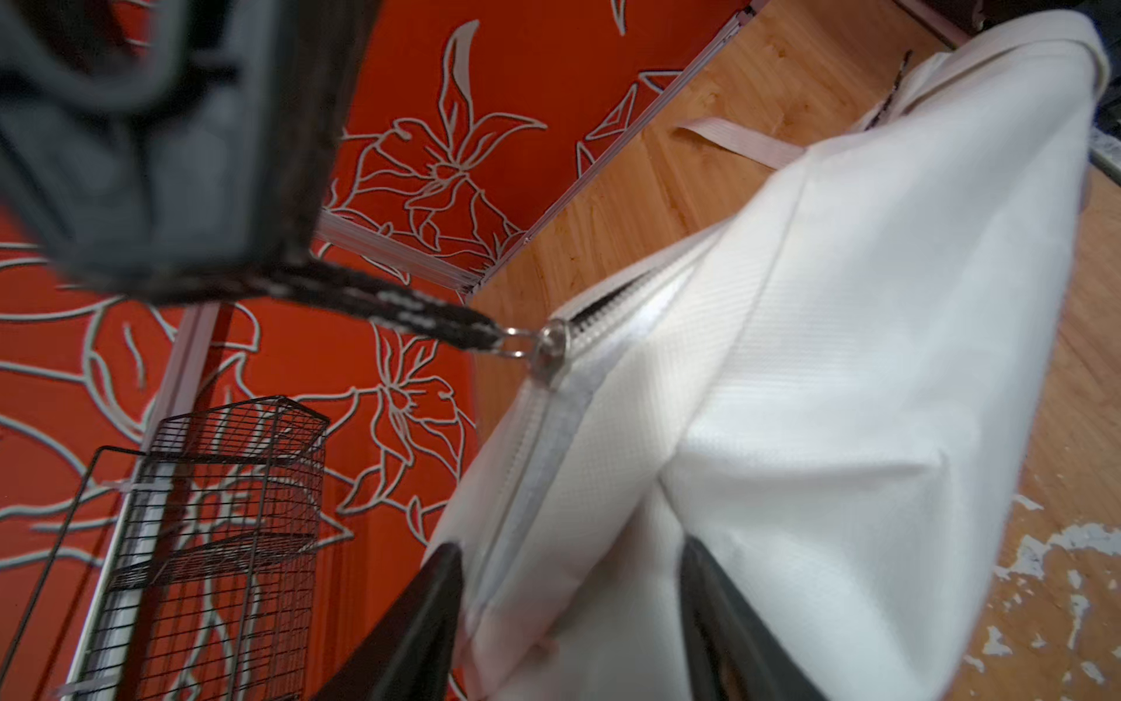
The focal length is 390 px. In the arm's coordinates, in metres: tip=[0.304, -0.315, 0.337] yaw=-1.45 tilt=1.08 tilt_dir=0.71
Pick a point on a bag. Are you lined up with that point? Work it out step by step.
Bag: at (784, 407)
Where the gripper would land if lowered vertically: (867, 513)
Error right in the picture ≈ 0.043 m (measured in the arm's xy plane; from this camera angle, the point appears left of the landing spot)
Error up in the picture ≈ 0.033 m
Picture right, in the arm's axes = (cos(yaw), sin(yaw)) = (cos(-1.45), sin(-1.45)) = (0.121, -0.993)
Picture up, in the arm's axes = (-sin(yaw), cos(yaw)) = (0.993, 0.121)
Move = error right · picture right + error up · picture up = 0.043 · (0.121, -0.993) + 0.033 · (0.993, 0.121) = (0.038, -0.039) m
Target = tip + move = (0.304, -0.315) + (0.038, -0.039) = (0.342, -0.354) m
Distance to move = √(0.038² + (-0.039)²) = 0.054 m
Lined up (within 0.02 m)? 0.054 ≥ 0.02, so no
